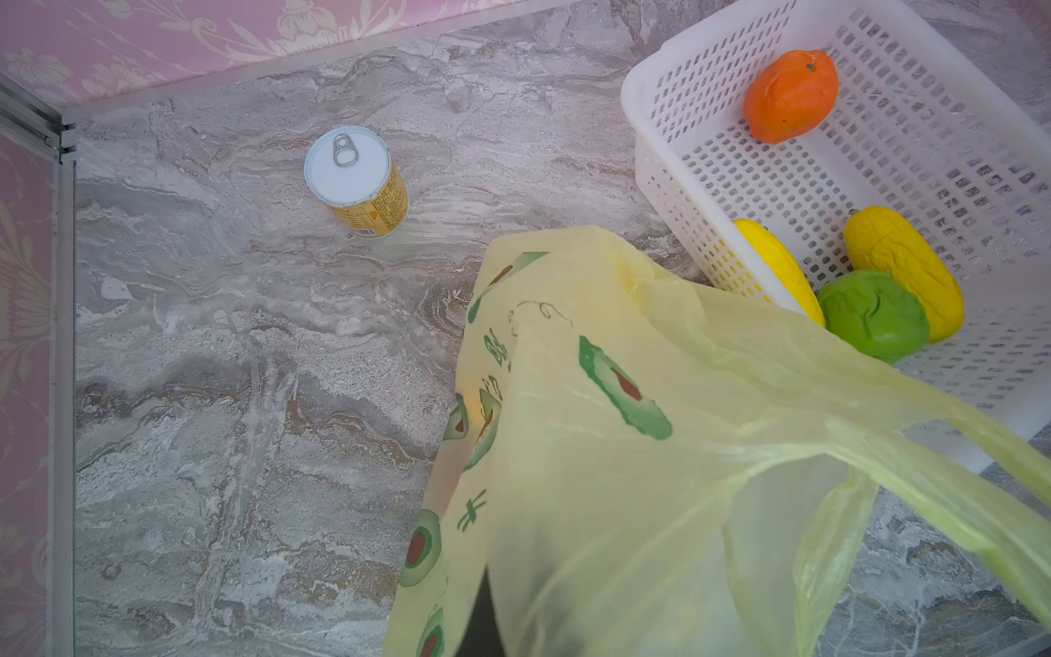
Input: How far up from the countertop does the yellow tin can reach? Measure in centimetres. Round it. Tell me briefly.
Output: Its top is 6 cm up.
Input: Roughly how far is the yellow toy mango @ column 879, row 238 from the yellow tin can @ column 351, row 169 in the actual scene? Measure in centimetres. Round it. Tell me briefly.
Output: Approximately 47 cm.
